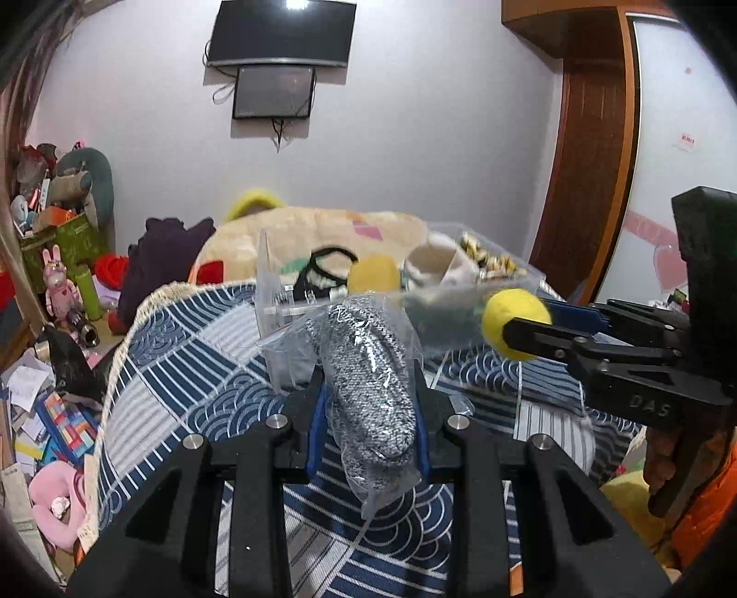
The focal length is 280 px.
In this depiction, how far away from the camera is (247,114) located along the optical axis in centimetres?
106.5

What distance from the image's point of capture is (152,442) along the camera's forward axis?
138mm

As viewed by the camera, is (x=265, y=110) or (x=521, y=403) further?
(x=265, y=110)

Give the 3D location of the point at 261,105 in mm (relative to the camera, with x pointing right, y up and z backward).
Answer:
(-520, 927, -1064)

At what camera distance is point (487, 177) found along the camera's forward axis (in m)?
1.752

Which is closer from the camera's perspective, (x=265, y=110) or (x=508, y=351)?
(x=508, y=351)

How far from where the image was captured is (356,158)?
143.7cm

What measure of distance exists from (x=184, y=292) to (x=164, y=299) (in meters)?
0.033

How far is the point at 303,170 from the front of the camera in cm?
138.3

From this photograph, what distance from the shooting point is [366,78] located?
1.197 m

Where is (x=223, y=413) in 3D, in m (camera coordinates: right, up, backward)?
(-0.106, -0.084, -0.174)

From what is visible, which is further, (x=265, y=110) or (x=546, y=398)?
(x=265, y=110)

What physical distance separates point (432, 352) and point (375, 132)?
4.923 feet

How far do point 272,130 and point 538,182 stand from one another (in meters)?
2.035

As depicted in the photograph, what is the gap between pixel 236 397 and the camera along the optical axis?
0.617ft

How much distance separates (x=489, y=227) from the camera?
6.532 ft

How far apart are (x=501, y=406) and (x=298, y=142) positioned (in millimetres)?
1496

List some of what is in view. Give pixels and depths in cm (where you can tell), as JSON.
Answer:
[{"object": "ball", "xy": [506, 306], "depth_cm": 16.2}, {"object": "bin", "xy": [271, 285]}, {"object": "blue patterned cloth", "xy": [184, 368], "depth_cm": 20.5}, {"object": "clear plastic bag", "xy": [368, 382]}]
